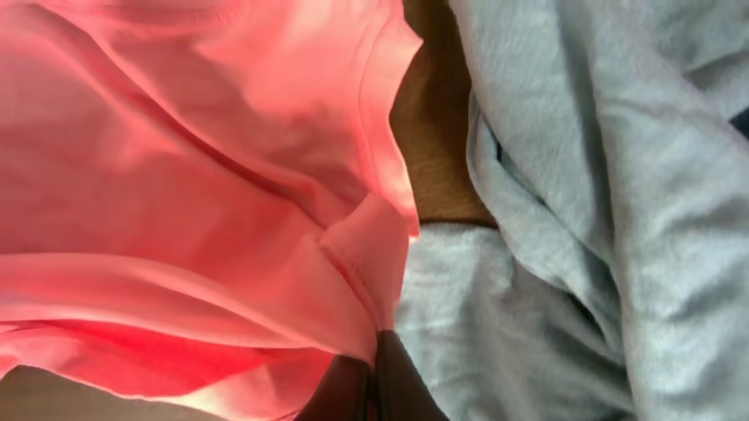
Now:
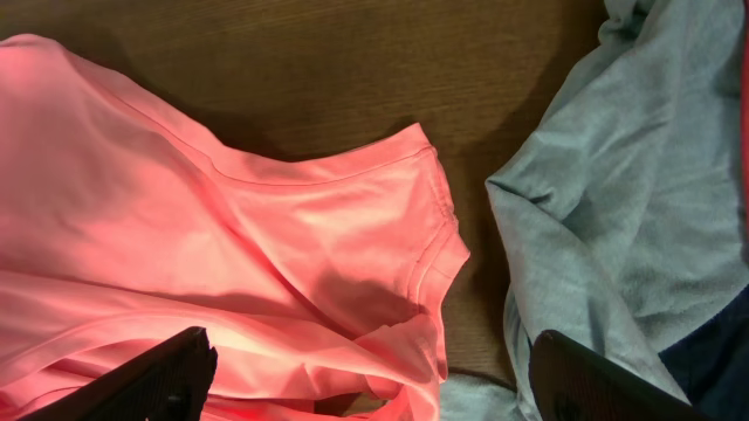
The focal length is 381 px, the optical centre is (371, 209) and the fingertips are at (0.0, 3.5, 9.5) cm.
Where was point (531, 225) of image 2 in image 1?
out of view
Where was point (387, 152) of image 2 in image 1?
out of view
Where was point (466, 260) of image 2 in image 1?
[416, 50]
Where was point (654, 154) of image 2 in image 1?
out of view
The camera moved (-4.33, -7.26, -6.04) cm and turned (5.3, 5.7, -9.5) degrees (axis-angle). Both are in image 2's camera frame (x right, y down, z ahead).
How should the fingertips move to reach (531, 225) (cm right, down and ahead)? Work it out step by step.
In image 1: out of view, so can't triangulate
Estimated depth: about 18.4 cm
Right of the camera = (x - centre x) * depth / focal length = (531 - 371) * 18.4 / 381 = 7.7 cm
Down from the camera = (y - centre y) * depth / focal length = (225 - 209) * 18.4 / 381 = 0.8 cm
Offset = (right, down, depth) - fingertips = (7.7, 0.8, 18.4) - (0.0, 3.5, 9.5) = (7.7, -2.7, 8.9) cm
Is that point where the fingertips would close? no
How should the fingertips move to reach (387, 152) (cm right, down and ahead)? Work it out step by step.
In image 1: out of view, so can't triangulate
Estimated depth: about 23.4 cm
Right of the camera = (x - centre x) * depth / focal length = (387 - 371) * 23.4 / 381 = 1.0 cm
Down from the camera = (y - centre y) * depth / focal length = (152 - 209) * 23.4 / 381 = -3.5 cm
Offset = (right, down, depth) - fingertips = (1.0, -3.5, 23.4) - (0.0, 3.5, 9.5) = (1.0, -7.0, 13.9) cm
Is that point where the fingertips would close? no
